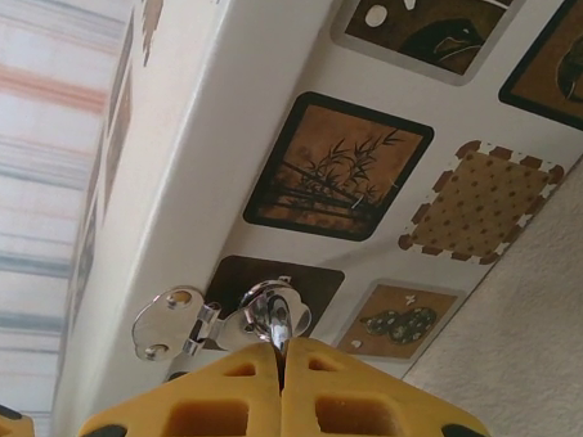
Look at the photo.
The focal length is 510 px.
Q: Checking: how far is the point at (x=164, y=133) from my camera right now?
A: 9.0 centimeters from the camera.
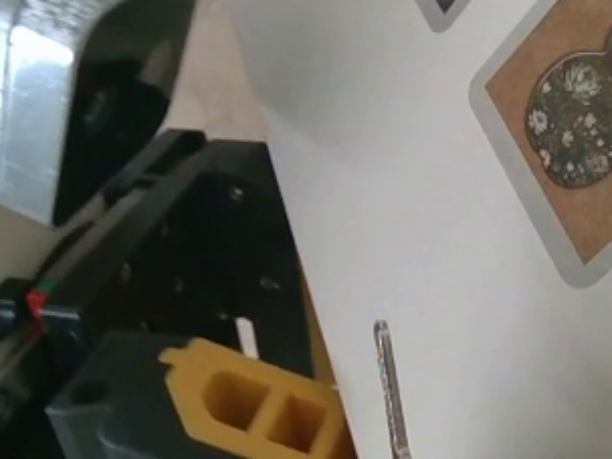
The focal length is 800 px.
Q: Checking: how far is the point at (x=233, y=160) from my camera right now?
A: 19.0 centimeters from the camera.
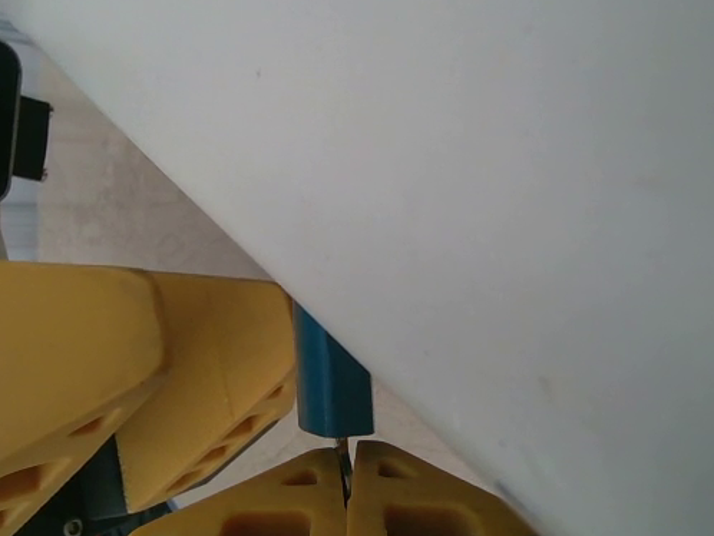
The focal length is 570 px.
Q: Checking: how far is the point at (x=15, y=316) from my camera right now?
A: 7.1 centimeters from the camera.
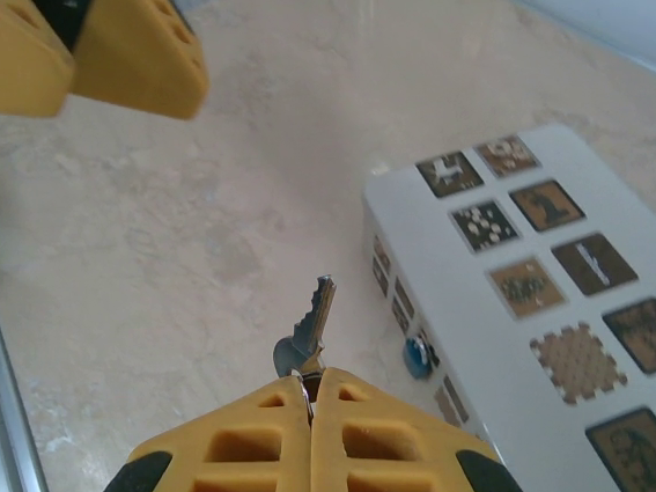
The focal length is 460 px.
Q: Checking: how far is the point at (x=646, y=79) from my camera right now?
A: 51.8 centimeters from the camera.
